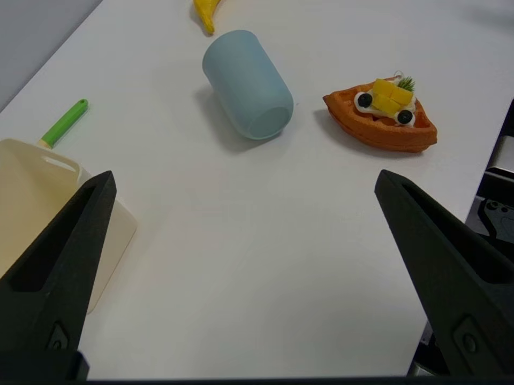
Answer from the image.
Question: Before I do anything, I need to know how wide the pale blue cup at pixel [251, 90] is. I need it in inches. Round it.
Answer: Best guess: 3 inches.

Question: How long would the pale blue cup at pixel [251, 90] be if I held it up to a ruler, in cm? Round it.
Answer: I'd say 12 centimeters.

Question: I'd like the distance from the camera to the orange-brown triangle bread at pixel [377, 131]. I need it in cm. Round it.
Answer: The orange-brown triangle bread at pixel [377, 131] sits about 33 centimeters away.

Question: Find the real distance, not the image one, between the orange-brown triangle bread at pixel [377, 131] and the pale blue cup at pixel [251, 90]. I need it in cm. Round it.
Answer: It comes to 13 centimeters.

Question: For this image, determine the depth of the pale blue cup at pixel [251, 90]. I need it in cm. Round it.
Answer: 34 centimeters from the camera.

